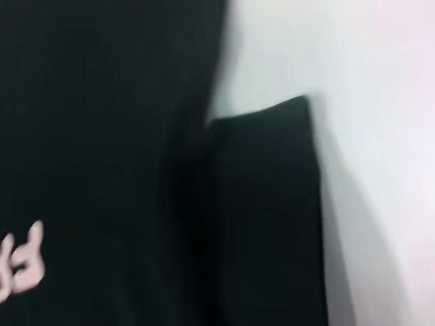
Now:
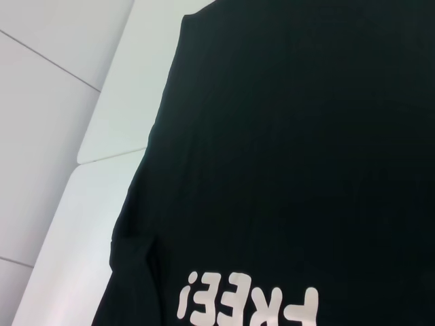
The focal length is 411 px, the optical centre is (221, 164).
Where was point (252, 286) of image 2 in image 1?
out of view
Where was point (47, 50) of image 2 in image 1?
out of view
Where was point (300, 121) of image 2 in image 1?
[16, 59]
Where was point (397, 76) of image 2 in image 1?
out of view
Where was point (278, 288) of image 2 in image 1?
[10, 233]
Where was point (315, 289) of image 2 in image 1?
[40, 221]
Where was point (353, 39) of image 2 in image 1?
out of view
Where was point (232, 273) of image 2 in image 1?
out of view
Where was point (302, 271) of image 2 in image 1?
[28, 208]
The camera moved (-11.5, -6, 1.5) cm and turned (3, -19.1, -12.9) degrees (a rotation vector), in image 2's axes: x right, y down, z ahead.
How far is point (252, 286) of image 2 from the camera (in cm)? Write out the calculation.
Match in image 1: out of view, so can't triangulate
Estimated depth ≈ 38.6 cm
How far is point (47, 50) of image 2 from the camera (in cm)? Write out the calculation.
Match in image 1: out of view, so can't triangulate
Estimated depth ≈ 83.5 cm
